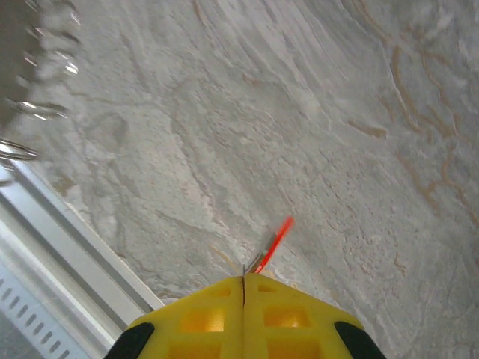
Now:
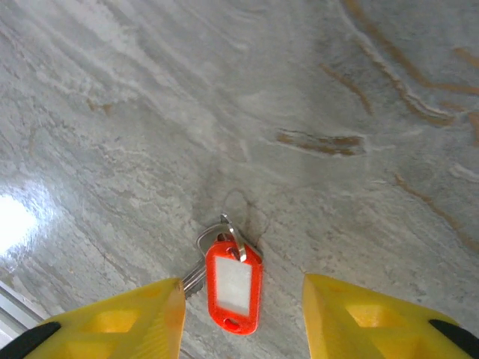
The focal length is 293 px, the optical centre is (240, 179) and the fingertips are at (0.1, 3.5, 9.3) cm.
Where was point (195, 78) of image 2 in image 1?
[317, 83]
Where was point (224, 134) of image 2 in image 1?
[322, 114]
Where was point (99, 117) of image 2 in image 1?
[246, 85]
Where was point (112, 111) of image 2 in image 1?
[258, 85]
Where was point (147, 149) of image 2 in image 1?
[270, 111]
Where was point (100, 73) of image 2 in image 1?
[261, 64]
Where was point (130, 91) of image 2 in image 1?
[276, 78]
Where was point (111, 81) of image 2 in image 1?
[266, 70]
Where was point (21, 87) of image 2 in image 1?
[195, 53]
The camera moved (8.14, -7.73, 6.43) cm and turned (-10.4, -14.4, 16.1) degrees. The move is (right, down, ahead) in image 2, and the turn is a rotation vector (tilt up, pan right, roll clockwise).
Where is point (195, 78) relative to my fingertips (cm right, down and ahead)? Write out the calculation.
In image 1: (317, 83)
Lens distortion: small
Corrected for the turn = (317, 83) rotated by (10.4, 14.4, -16.1) degrees = (369, -27)
Shift in x = 369 - 195 = 174 px
Pixels from centre = 369 - 240 = 129 px
Depth = (focal length * move right - pixels from centre * move ahead) / shift = (293 * 8.14 - 129 * 6.43) / 174 = (2385.02 - 829.47) / 174 = 1555.55 / 174 = 8.9 cm
Right of the camera = (x - centre x) * depth / focal length = (195 - 240) * 8.9 / 293 = -1.4 cm
Down from the camera = (y - centre y) * depth / focal length = (78 - 179) * 8.9 / 293 = -3.1 cm
From the fingertips = (right, down, depth) - fingertips = (-1.4, -3.1, 8.9) - (0.1, 3.5, 9.3) = (-1.5, -6.6, -0.4) cm
If I closed now, would that point be between the fingertips? no
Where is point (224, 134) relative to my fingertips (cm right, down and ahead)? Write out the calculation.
In image 1: (322, 114)
Lens distortion: small
Corrected for the turn = (322, 114) rotated by (10.4, 14.4, -16.1) degrees = (383, 9)
Shift in x = 383 - 224 = 159 px
Pixels from centre = 383 - 240 = 143 px
Depth = (focal length * move right - pixels from centre * move ahead) / shift = (293 * 8.14 - 143 * 6.43) / 159 = (2385.02 - 919.49) / 159 = 1465.53 / 159 = 9.2 cm
Right of the camera = (x - centre x) * depth / focal length = (224 - 240) * 9.2 / 293 = -0.5 cm
Down from the camera = (y - centre y) * depth / focal length = (134 - 179) * 9.2 / 293 = -1.4 cm
From the fingertips = (right, down, depth) - fingertips = (-0.5, -1.4, 9.2) - (0.1, 3.5, 9.3) = (-0.6, -4.9, -0.1) cm
If I closed now, would that point be between the fingertips? no
